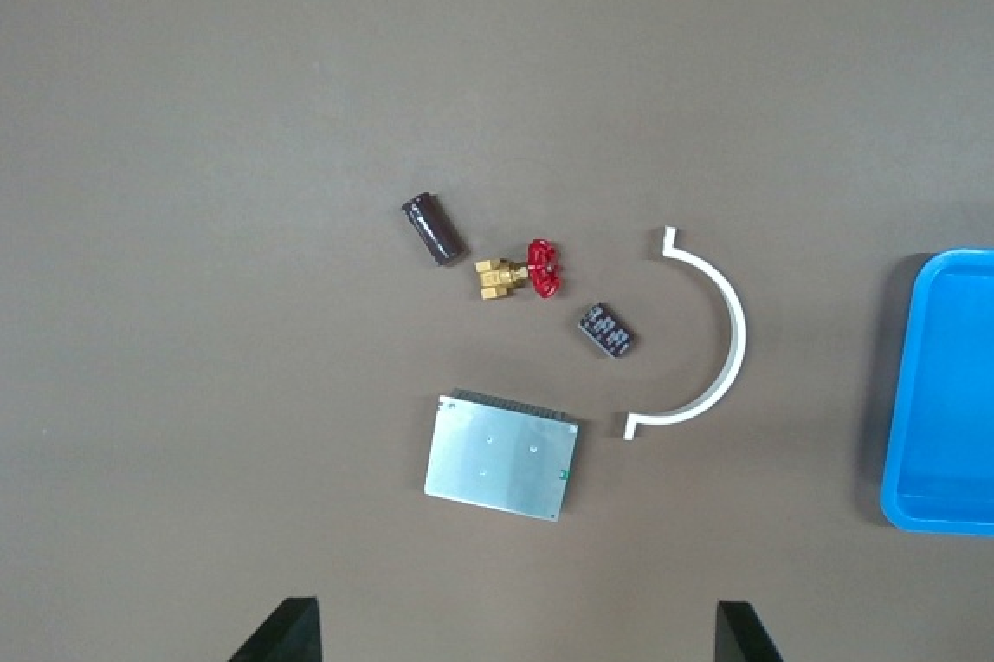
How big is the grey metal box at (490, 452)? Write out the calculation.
Actual size ~ 12.9 cm
Edges: (434, 440), (569, 469)
Size in the image = sqrt((569 - 434)**2 + (469 - 440)**2) = 138 px
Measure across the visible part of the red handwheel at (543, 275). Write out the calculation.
Actual size ~ 5.1 cm
Edges: (539, 239), (547, 298)
Size in the image = sqrt((547 - 539)**2 + (298 - 239)**2) = 60 px
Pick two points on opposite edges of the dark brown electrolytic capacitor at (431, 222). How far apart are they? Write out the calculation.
Actual size ~ 6.3 cm
Edges: (416, 198), (455, 259)
Size in the image = sqrt((455 - 416)**2 + (259 - 198)**2) = 72 px
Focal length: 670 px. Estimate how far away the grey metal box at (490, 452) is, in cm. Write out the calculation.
Distance from the camera = focal length * actual size / size in the image = 670 * 12.9 / 138 = 62.6 cm
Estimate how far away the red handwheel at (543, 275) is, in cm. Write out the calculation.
Distance from the camera = focal length * actual size / size in the image = 670 * 5.1 / 60 = 56.9 cm
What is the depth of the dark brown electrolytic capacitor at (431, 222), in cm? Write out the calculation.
Distance from the camera = focal length * actual size / size in the image = 670 * 6.3 / 72 = 58.6 cm
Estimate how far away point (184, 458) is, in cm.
67.6
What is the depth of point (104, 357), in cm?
65.7
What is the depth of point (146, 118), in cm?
60.8
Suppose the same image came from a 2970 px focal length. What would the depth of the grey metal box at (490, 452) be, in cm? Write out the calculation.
Distance from the camera = focal length * actual size / size in the image = 2970 * 12.9 / 138 = 277.6 cm
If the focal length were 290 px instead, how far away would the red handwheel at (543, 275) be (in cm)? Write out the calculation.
Distance from the camera = focal length * actual size / size in the image = 290 * 5.1 / 60 = 24.6 cm
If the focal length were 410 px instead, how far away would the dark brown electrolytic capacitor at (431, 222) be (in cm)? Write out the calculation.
Distance from the camera = focal length * actual size / size in the image = 410 * 6.3 / 72 = 35.9 cm
